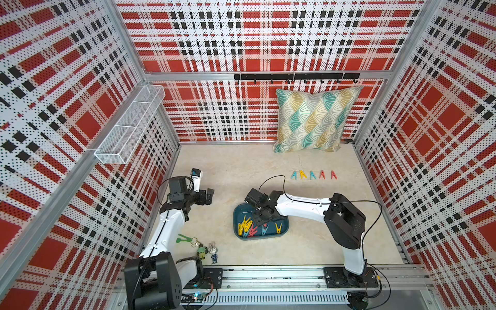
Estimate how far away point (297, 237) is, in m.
0.861
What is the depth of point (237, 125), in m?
1.214
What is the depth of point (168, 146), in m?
1.201
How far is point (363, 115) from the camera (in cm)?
112.6
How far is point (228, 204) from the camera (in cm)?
96.6
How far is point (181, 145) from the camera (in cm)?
124.9
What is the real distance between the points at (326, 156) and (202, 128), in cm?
81.1
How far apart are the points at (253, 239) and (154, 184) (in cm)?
61.8
